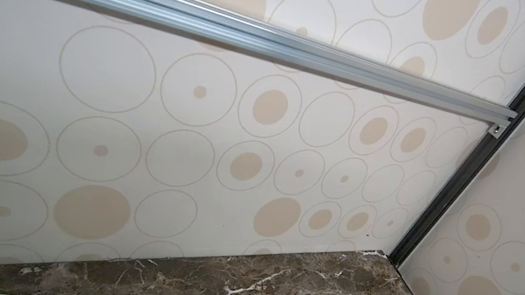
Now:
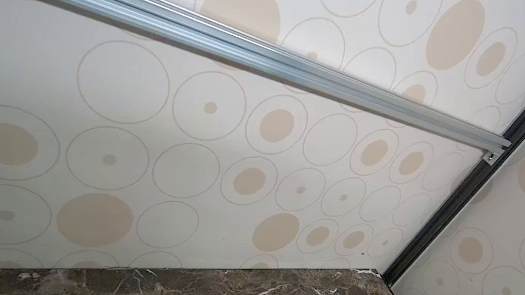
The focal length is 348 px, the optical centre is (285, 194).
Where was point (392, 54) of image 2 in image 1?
[386, 25]
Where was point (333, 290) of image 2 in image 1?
[338, 272]
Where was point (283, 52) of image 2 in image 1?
[271, 29]
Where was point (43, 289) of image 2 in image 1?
[45, 283]
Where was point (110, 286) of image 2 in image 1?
[112, 278]
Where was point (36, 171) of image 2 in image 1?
[28, 165]
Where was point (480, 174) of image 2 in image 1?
[486, 147]
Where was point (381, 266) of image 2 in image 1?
[387, 247]
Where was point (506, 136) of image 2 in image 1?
[512, 107]
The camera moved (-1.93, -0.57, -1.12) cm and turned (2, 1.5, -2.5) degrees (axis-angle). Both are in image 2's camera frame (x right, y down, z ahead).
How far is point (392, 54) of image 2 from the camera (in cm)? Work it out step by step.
Match in image 1: (386, 25)
Lens distortion: small, but non-square pixels can throw off triangulation
Depth ≈ 53.9 cm
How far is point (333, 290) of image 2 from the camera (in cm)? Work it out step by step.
Match in image 1: (338, 272)
Lens distortion: small, but non-square pixels can throw off triangulation
Depth ≈ 82.7 cm
